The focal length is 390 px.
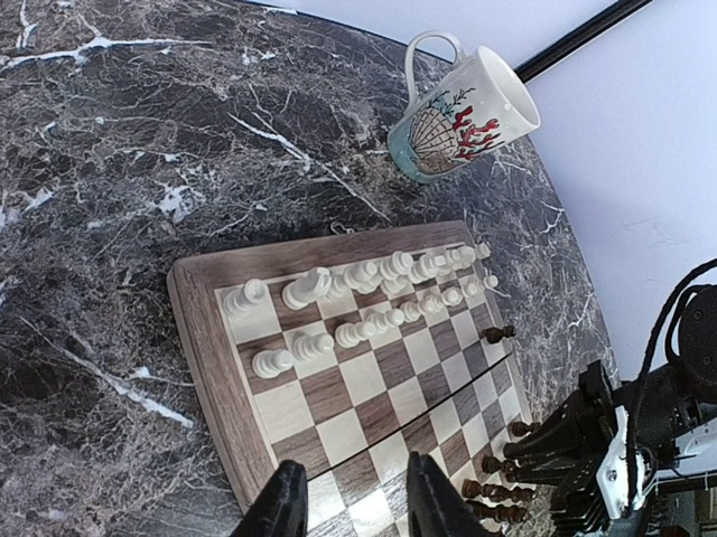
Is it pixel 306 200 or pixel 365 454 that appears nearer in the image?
pixel 365 454

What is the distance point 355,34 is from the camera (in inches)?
17.30

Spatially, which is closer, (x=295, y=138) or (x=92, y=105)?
(x=92, y=105)

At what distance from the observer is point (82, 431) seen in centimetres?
15.8

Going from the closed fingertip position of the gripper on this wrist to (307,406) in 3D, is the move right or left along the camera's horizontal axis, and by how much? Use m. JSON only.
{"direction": "left", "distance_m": 0.027}

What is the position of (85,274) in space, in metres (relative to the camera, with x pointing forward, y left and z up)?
(0.186, 0.152, -0.003)

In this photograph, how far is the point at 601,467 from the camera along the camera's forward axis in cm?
16.5

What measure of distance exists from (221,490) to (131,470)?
5.4 centimetres

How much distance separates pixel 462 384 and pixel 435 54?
0.54 metres

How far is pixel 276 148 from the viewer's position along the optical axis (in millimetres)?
299

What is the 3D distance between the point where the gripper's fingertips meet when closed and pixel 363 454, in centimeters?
14.8

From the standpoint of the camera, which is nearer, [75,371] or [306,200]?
[75,371]

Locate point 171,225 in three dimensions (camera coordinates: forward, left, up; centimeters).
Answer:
(22.9, 11.4, 2.9)

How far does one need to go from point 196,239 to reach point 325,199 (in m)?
0.12

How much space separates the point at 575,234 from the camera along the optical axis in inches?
27.62

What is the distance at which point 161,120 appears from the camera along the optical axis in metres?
0.24

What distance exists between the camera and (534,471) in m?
0.26

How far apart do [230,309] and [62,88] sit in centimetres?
20.6

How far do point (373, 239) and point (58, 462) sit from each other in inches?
10.22

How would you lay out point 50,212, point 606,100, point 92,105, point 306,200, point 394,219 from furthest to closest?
point 606,100
point 394,219
point 306,200
point 92,105
point 50,212

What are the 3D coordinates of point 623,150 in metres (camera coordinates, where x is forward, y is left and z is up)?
(0.609, -0.550, 0.240)

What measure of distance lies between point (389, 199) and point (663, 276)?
24.93 inches

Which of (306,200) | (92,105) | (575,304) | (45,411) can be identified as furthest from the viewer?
(575,304)

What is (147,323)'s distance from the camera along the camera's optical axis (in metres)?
0.20

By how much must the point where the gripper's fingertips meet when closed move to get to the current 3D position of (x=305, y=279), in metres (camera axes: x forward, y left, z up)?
(0.122, 0.027, 0.049)

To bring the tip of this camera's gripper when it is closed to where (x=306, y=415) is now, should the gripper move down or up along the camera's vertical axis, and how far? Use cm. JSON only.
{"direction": "down", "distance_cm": 3.1}

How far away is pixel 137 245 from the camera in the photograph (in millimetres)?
210
